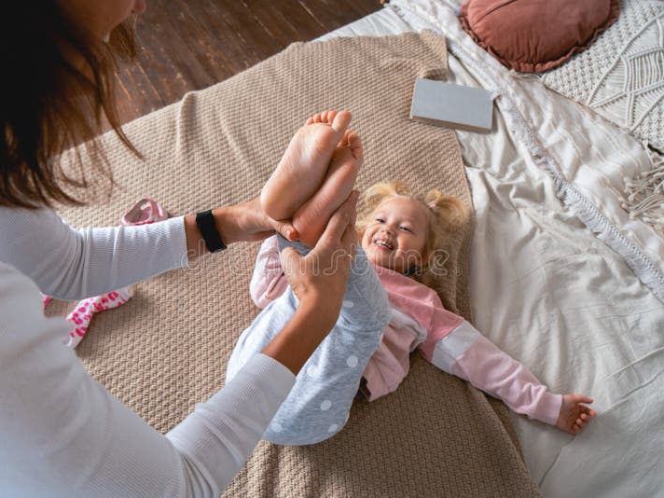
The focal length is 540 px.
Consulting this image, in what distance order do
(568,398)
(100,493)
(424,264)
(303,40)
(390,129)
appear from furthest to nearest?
(303,40) > (390,129) > (424,264) > (568,398) > (100,493)

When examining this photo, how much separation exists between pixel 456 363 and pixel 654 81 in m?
0.92

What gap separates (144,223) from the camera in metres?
1.19

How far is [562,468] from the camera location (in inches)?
39.9

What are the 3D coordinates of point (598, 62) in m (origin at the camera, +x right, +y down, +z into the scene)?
(0.72, -0.50, 1.48)

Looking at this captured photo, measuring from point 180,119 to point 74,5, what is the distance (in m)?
0.97

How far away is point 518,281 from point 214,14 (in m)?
1.76

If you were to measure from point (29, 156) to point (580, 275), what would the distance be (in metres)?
1.11

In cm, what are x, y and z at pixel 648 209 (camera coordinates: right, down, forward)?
(76, -10, 132)

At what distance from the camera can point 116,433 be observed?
534 millimetres

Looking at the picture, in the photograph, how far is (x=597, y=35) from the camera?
59.7 inches

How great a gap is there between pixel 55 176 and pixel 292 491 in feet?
2.10

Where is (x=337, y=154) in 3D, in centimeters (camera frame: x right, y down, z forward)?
(1, -15, 89)

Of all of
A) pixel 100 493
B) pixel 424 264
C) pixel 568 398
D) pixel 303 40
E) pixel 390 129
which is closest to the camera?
pixel 100 493

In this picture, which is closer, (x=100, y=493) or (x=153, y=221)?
(x=100, y=493)

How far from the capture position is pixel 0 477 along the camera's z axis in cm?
47

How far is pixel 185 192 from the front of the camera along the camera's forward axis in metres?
1.31

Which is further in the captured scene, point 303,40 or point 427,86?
point 303,40

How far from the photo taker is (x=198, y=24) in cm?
224

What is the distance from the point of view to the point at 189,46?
85.3 inches

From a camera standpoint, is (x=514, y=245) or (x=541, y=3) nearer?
(x=514, y=245)

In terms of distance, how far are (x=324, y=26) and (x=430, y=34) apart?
0.65m

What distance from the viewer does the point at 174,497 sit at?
56cm
